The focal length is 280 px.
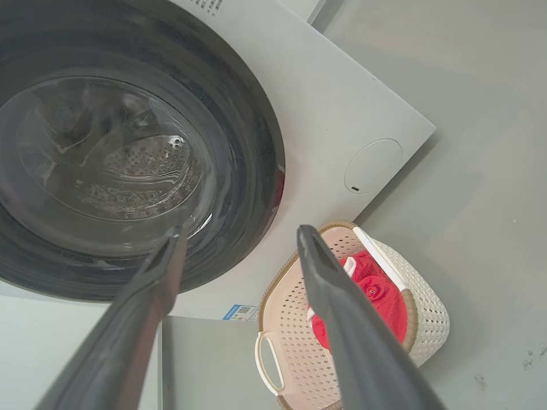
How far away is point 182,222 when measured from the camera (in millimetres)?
483

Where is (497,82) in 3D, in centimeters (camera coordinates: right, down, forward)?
(34.4, -18.8, 45.9)

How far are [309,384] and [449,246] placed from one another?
325 millimetres

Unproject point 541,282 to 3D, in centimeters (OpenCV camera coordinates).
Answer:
(31.6, 9.2, 33.5)

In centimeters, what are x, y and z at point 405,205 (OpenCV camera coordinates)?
(23.9, 0.1, 52.8)

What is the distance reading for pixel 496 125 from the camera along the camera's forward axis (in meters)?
0.44

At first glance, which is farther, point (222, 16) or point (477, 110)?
point (477, 110)

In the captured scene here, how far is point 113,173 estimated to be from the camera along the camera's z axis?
0.44m

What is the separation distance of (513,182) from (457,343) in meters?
0.23

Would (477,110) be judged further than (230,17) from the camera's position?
Yes

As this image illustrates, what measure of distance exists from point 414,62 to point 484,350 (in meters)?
0.55

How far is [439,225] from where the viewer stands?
0.46 meters

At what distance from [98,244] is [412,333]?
0.50m

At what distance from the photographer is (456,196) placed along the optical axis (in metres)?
0.46

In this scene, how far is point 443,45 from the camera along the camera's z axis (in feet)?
1.86

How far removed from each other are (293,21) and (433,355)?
0.49m

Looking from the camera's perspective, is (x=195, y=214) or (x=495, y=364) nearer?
(x=495, y=364)

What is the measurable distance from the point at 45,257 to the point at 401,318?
0.55m

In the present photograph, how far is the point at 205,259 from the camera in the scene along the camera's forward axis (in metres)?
0.48

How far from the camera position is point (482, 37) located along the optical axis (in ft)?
1.65

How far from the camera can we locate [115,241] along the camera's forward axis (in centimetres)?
47.6
